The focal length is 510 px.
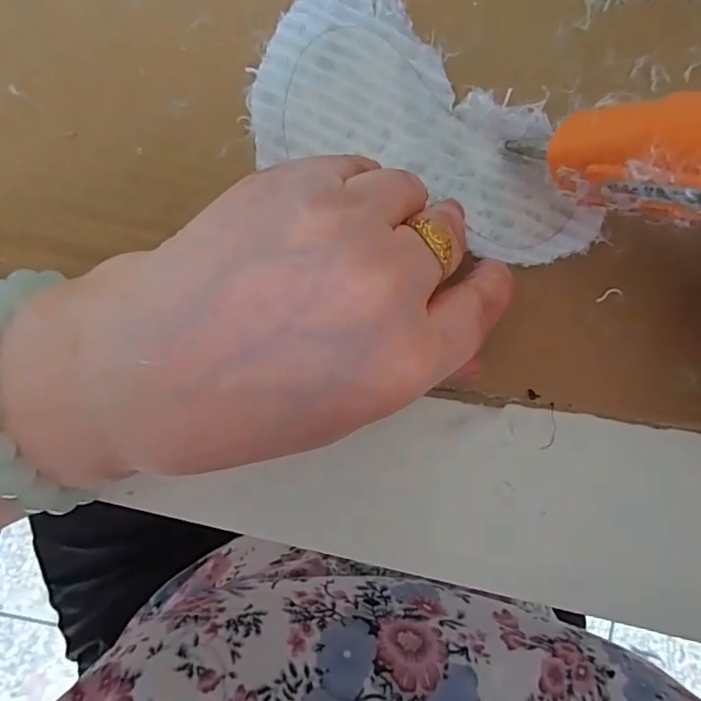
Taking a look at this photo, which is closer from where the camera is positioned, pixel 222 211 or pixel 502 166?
pixel 222 211

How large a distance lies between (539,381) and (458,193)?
82 mm

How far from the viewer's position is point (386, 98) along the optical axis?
0.631 ft

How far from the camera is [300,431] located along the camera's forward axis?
0.136 metres

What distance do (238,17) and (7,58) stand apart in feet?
0.275

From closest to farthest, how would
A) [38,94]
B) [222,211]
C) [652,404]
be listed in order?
[222,211] < [38,94] < [652,404]

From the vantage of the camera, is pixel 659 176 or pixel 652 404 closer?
pixel 659 176

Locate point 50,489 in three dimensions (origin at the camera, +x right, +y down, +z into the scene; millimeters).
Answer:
(-83, 38, 149)

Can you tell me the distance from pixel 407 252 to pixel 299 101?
9.6 centimetres

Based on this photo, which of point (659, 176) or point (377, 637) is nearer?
point (659, 176)

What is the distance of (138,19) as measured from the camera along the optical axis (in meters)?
0.183

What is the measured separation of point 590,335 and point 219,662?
0.179 metres

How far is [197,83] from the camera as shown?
0.185 m

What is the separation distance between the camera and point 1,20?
17.9cm

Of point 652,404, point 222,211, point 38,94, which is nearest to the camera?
point 222,211

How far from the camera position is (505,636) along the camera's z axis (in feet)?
0.690

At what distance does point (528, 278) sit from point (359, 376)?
110 millimetres

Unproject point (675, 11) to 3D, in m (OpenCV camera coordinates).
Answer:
(0.137, -0.143, 0.203)

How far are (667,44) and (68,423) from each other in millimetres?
261

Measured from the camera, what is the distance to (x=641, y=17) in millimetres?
201

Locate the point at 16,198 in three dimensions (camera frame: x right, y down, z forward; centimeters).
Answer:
(-11.8, -5.5, 18.2)

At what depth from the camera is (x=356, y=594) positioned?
22.0 centimetres

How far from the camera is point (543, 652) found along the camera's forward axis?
0.205m
